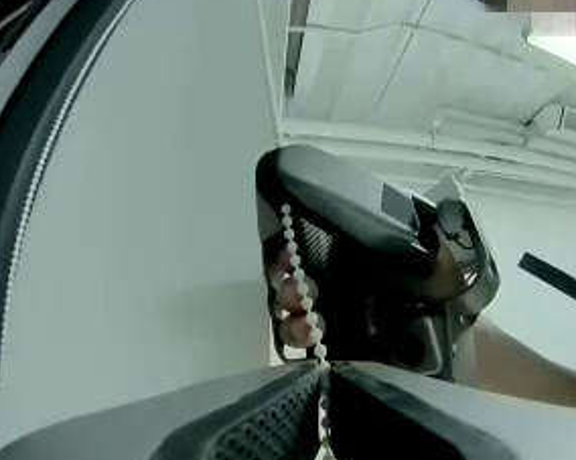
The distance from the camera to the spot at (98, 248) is 9.8 inches.
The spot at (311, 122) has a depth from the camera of 69.6 inches.
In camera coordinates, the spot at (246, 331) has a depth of 9.3 inches.
